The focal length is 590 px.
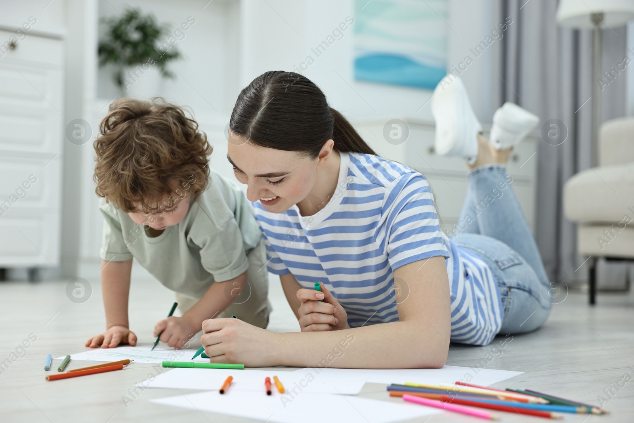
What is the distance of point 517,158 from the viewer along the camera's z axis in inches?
119

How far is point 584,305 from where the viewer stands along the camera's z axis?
7.36ft

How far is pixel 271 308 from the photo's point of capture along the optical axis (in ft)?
4.87

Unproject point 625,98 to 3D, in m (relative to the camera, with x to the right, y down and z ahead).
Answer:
(1.60, -0.58, 3.04)

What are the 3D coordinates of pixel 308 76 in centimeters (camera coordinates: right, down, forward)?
(-5, -71, 311)

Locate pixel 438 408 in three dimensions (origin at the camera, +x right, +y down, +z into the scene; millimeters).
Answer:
(147, 237, 707)

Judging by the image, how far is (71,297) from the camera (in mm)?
2188

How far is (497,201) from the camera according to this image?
1532mm

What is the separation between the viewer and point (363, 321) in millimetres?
1178

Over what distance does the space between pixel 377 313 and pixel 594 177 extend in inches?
58.3

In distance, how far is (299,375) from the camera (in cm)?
85

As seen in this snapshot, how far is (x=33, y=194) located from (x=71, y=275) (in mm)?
507

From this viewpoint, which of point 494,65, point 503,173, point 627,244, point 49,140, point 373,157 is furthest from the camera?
point 494,65

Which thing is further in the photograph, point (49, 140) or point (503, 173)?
point (49, 140)

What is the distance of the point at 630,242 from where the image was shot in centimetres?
215

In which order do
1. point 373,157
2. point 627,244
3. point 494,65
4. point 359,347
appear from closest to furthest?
point 359,347
point 373,157
point 627,244
point 494,65

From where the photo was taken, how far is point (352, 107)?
3213 mm

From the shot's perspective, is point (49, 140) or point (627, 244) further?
point (49, 140)

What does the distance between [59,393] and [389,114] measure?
112 inches

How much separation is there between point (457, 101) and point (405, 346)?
976mm

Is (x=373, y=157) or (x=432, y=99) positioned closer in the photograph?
(x=373, y=157)

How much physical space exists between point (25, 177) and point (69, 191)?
1.15 feet

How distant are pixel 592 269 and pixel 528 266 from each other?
111 cm
